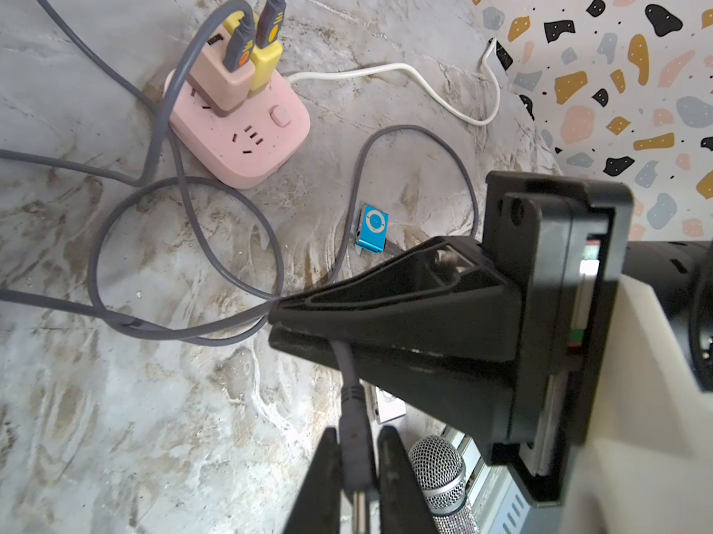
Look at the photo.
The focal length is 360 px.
Please tell me if, in the camera image, the end effector must shift up or down to be aimed at the pink power strip.
The gripper should go up.
What is the lateral distance, with direction, from the gripper tips to the blue music player (centimetres)?
1.4 cm to the right, roughly.
What's the sideways correction so the jaws line up with the pink power strip (centimetres)?
Probably 8.4 cm to the left.
Say how far the tool tip is from the plug. Use centimetres.
1.3 cm away.
